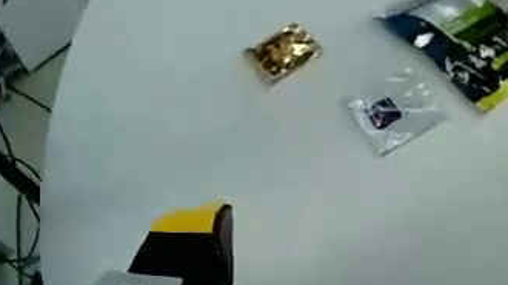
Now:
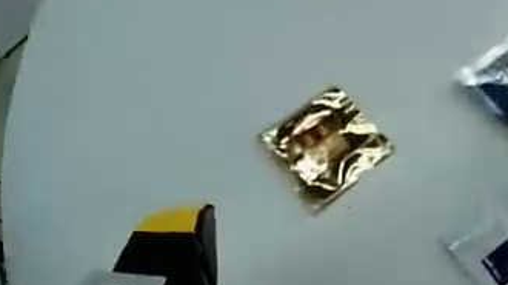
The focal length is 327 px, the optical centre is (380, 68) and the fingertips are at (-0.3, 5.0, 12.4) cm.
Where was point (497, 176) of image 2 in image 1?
[389, 66]
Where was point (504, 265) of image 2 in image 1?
[381, 115]
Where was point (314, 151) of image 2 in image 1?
[275, 54]
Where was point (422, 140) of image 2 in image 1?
[343, 47]
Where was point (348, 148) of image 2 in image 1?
[296, 52]
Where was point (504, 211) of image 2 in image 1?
[388, 85]
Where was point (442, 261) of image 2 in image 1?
[342, 112]
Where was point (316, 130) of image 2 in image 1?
[277, 43]
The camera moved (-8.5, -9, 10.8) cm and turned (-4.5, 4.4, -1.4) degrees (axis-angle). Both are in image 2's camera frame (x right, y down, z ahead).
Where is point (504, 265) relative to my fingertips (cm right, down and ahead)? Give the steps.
Match in image 1: (381, 115)
Lens distortion: too large to triangulate
Depth by eye ≈ 14.5 cm
Right of the camera ≈ 6.8 cm
Down from the camera ≈ 10.7 cm
Offset = (right, down, depth) - fingertips = (6.8, 10.7, 14.5) - (-0.3, 5.0, 12.4) = (7.1, 5.7, 2.1) cm
Would the fingertips close on that exact spot? no
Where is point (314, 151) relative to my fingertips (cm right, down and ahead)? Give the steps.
Match in image 1: (275, 54)
Lens distortion: small
Corrected for the turn = (275, 54) rotated by (4.5, -4.4, 1.4) degrees = (246, 24)
Shift in y = 24 - 151 = -127 px
Pixels from centre = 24 - 68 = -44 px
Depth = (focal length × move down - pixels from centre × move ahead) / shift = (327 × (-9) - (-44) × 10.8) / (-127) = (-2943 - (-475.2)) / (-127) = -2467.8 / (-127) = 19.4 cm
Right of the camera ≈ -4.0 cm
Down from the camera ≈ 5.1 cm
Offset = (right, down, depth) - fingertips = (-4.0, 5.1, 19.4) - (-0.3, 5.0, 12.4) = (-3.7, 0.1, 7.0) cm
Would the fingertips close on that exact spot? no
